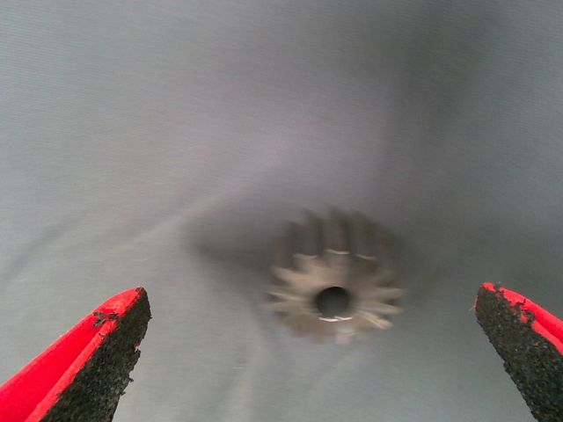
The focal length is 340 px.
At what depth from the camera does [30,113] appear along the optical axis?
0.337 feet

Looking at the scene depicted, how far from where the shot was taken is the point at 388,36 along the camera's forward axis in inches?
3.44

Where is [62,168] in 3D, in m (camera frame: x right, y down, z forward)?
(-0.073, -0.017, 0.112)

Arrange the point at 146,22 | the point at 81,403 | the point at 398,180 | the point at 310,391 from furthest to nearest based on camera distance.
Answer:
the point at 310,391 → the point at 398,180 → the point at 146,22 → the point at 81,403

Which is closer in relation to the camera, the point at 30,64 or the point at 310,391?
the point at 30,64

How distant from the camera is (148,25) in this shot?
0.289 ft

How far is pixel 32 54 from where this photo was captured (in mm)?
93

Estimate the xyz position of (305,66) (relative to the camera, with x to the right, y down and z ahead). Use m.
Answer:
(0.007, -0.041, 0.092)

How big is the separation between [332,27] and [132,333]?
0.09 meters

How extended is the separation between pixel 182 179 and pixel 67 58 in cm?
4.6

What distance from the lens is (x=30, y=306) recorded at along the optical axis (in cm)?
15.0

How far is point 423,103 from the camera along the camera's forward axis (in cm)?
9.6

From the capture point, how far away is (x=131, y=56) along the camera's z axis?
0.09 m

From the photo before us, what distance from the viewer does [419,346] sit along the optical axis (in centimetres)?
15.2

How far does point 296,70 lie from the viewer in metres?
0.09

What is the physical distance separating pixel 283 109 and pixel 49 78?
6.8 cm

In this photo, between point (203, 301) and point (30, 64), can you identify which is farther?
point (203, 301)

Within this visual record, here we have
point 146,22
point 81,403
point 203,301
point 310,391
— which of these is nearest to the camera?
point 81,403

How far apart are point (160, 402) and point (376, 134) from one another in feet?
0.60

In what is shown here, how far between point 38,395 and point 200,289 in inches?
3.16

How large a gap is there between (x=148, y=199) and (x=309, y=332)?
7.2 centimetres

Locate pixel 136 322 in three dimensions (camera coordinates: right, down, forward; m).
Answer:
(-0.037, 0.027, 0.086)

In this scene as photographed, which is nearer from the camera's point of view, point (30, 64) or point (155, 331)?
point (30, 64)
